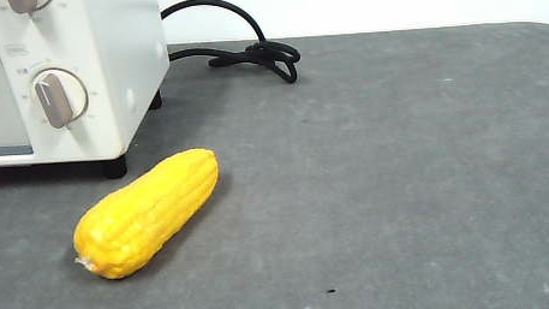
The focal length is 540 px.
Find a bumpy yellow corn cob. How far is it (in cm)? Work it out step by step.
Position in the image: (147, 211)
Endpoints: (125, 186), (174, 235)
Span in the image = √((174 - 125)² + (235 - 186)²) = 69 px
Real span ≈ 4.3 cm
Distance from the camera = focal length · real span / span in the image = 540 · 4.3 / 69 = 33.7 cm
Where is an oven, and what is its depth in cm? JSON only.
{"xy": [39, 42], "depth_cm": 35.0}
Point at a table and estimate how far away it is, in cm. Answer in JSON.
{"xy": [494, 174], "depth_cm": 41.7}
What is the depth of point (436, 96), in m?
0.554
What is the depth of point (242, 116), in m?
0.531
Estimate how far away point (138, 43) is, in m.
0.454
